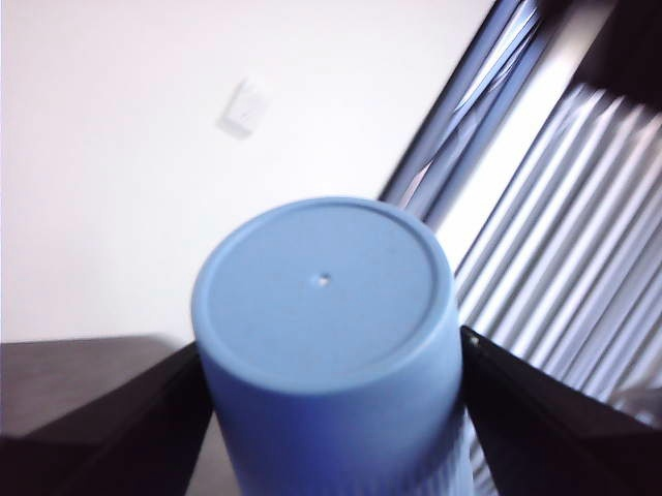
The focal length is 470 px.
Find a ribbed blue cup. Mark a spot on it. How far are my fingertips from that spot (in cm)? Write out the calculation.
Where the fingertips would meet: at (338, 343), depth ≈ 13.3 cm
Ribbed blue cup: at (325, 310), depth ≈ 9.2 cm
Ahead = object depth - fingertip depth = 9.2 - 13.3 = -4.1 cm
Right of the fingertips ≈ -0.3 cm
Down from the fingertips ≈ -1.5 cm
Total distance = sqrt(ahead^2 + right^2 + down^2) = sqrt((-4.1)^2 + (-0.3)^2 + (-1.5)^2) = 4.4 cm
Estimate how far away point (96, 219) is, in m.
0.724
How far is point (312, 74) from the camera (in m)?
0.895
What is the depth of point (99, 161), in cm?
67.5
